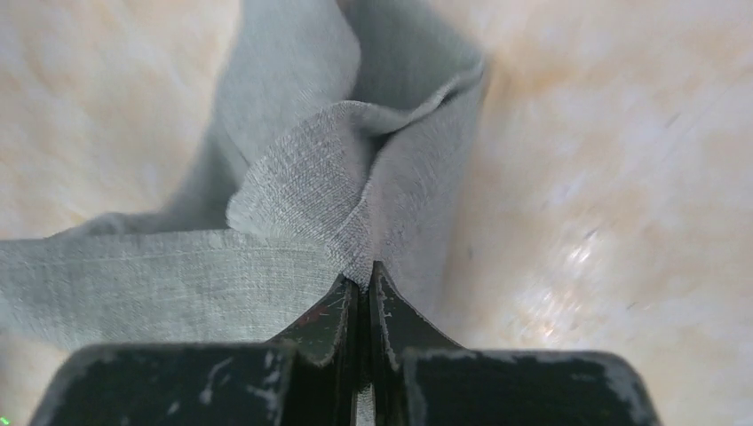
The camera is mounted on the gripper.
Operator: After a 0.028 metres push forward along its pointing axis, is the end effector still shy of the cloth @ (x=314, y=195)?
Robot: no
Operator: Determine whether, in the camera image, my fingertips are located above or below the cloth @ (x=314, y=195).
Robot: below
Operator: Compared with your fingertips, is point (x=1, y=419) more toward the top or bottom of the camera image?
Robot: bottom
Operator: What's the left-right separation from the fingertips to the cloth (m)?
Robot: 0.019 metres left
